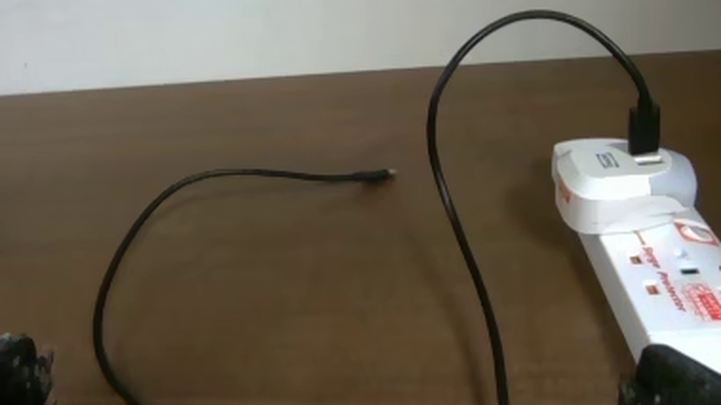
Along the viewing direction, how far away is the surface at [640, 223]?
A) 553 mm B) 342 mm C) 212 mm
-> B)
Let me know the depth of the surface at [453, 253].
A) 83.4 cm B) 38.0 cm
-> B)
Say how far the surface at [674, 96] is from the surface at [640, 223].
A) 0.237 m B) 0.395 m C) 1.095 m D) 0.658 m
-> A)
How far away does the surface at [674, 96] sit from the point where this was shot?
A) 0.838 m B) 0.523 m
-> B)
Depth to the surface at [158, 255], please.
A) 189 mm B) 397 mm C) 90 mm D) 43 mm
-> B)
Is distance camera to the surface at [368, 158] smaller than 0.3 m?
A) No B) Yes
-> A)
